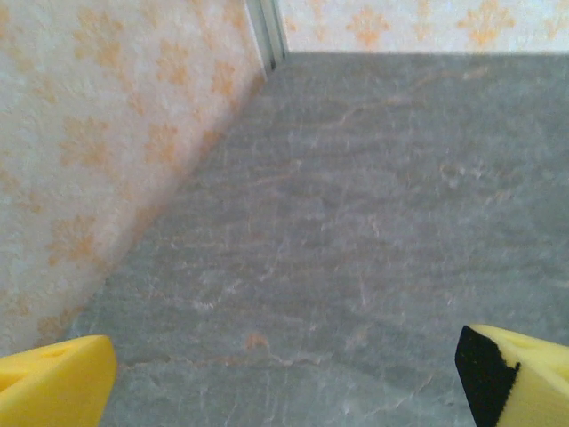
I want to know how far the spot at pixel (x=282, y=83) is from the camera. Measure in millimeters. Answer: 501 mm
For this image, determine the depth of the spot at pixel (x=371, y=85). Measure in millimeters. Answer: 446 mm
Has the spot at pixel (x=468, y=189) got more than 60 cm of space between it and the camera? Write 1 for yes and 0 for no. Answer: 0
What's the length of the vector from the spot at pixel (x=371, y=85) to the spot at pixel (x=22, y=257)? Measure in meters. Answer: 0.420 m
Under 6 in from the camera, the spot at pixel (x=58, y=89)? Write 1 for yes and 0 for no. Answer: 0
